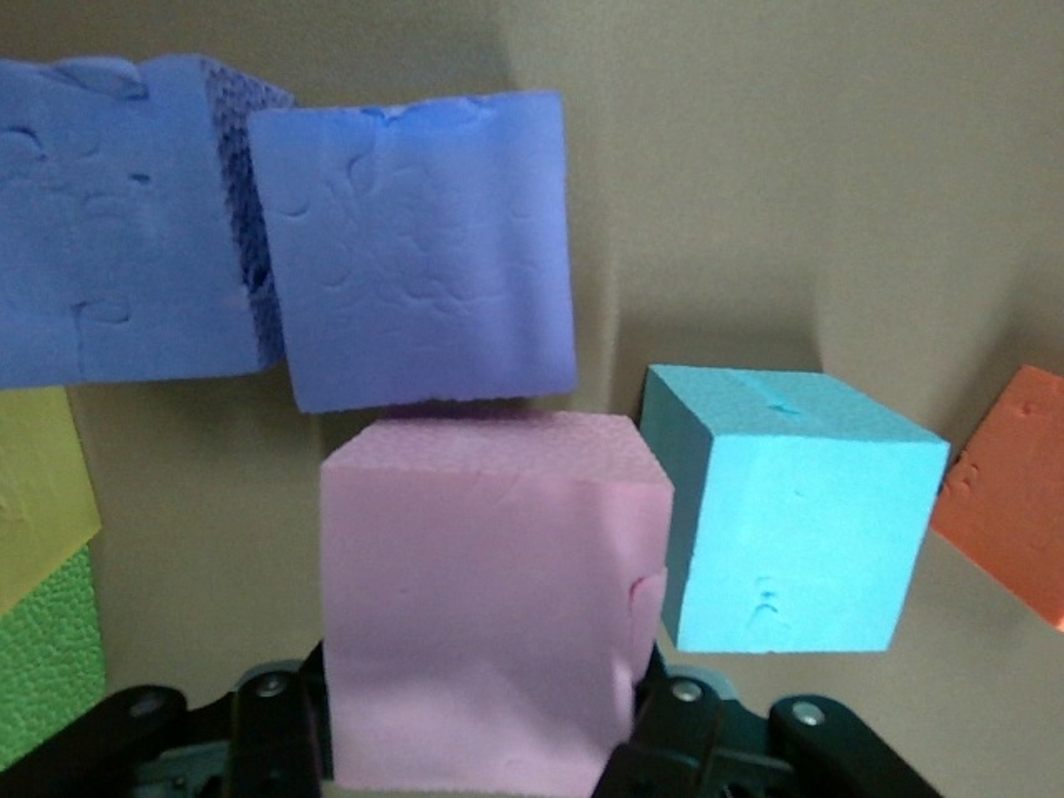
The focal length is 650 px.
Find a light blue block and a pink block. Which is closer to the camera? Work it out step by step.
Light blue block: pixel (807, 486), depth ≈ 15.1 cm
Pink block: pixel (492, 541), depth ≈ 11.0 cm
Comparison: 11.0 < 15.1
Closer: pink block
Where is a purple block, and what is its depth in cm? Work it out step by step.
Location: (416, 220)
Edge pixels: (405, 106), (425, 400)
Size in the image = √((425 − 405)² + (400 − 106)²) = 295 px
Actual size ≈ 5.6 cm
Depth = focal length × actual size ÷ size in the image = 650 × 5.6 ÷ 295 = 12.3 cm
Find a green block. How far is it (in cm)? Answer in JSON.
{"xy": [50, 635], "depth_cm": 19.0}
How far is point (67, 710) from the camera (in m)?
0.201
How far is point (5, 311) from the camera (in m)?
0.122
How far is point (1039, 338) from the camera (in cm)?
20.7
